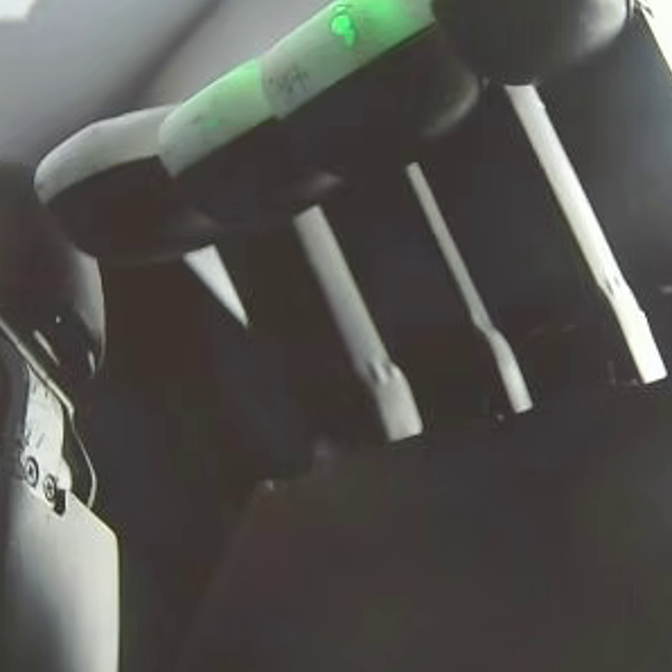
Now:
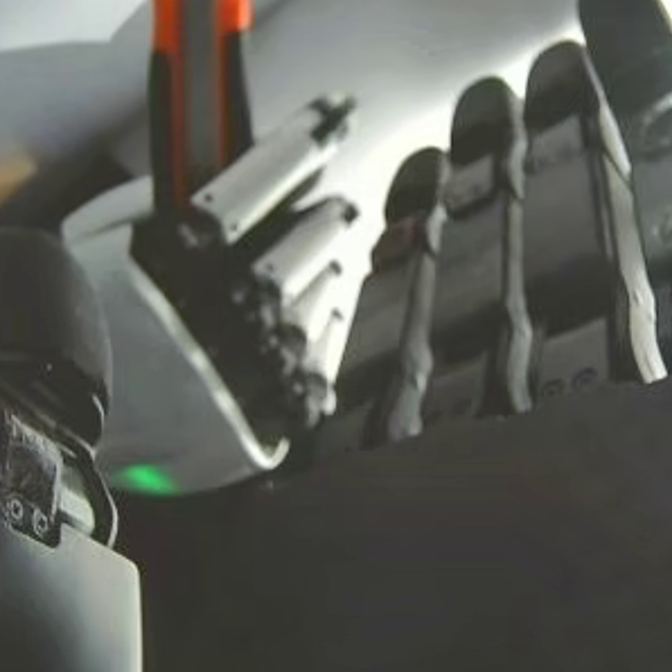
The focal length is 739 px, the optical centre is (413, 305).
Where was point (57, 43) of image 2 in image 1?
out of view
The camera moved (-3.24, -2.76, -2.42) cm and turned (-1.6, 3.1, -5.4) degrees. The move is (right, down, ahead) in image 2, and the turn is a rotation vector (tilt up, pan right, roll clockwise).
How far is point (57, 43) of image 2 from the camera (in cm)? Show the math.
Same point in image 1: out of view, so can't triangulate
Depth by eye ≈ 30.3 cm
